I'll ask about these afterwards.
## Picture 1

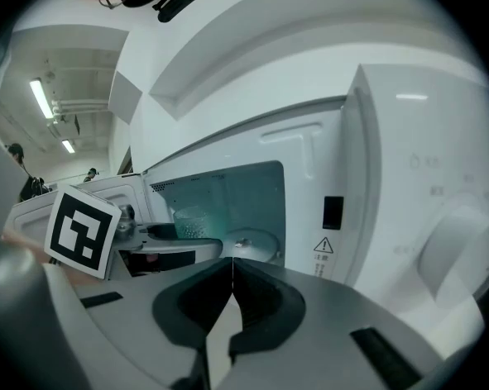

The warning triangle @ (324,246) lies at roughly 0.07 m from the camera.
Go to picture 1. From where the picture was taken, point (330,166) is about 0.06 m away.
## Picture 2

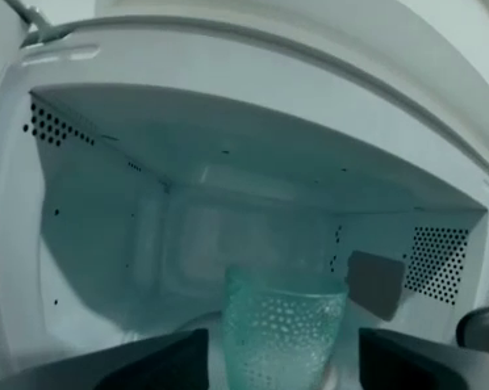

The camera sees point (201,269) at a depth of 0.31 m.
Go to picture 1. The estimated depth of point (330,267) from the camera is 0.07 m.
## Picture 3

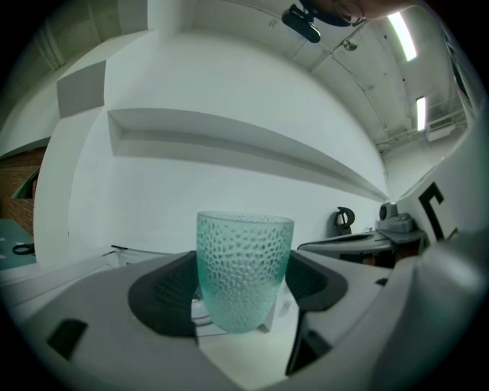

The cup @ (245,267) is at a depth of 0.06 m.
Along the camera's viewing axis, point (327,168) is 0.81 m out.
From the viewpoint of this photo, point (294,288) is 0.06 m away.
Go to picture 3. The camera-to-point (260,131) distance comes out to 0.48 m.
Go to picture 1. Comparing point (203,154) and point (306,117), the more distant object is point (203,154).
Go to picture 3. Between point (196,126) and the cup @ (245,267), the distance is 0.56 m.
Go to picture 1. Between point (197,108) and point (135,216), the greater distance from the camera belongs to point (197,108).
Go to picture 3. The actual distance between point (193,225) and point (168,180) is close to 0.22 m.
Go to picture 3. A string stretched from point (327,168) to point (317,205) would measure 0.35 m.
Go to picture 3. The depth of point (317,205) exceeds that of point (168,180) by 0.29 m.
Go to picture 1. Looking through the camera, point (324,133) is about 0.06 m away.
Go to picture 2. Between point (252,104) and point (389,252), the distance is 0.21 m.
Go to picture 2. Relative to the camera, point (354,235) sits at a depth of 0.25 m.
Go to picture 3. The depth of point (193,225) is 0.45 m.
